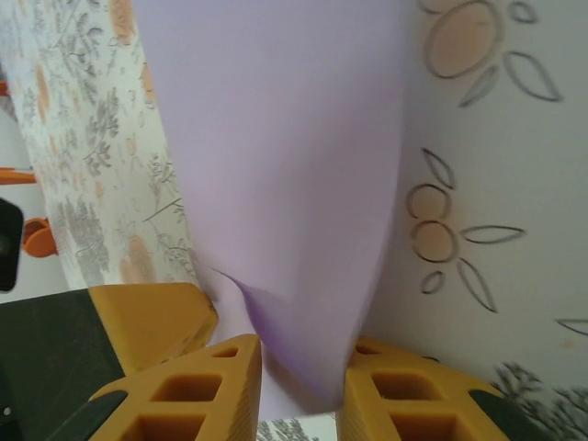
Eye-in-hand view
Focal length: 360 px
Depth to the paper @ (x=277, y=165), please.
=> 10cm
Is it point (x=363, y=175) or point (x=145, y=342) that's closer to the camera?
=> Point (x=363, y=175)
How far into the scene is point (x=482, y=146), counting from the camera?
=> 6cm
Find the distance between point (x=97, y=111) and the paper @ (x=277, y=165).
=> 17cm
camera to point (x=19, y=233) longer than camera to point (x=97, y=111)? Reply YES or NO.
=> NO
Point (x=335, y=394) or point (x=515, y=382), which one's closer?
=> Point (x=515, y=382)
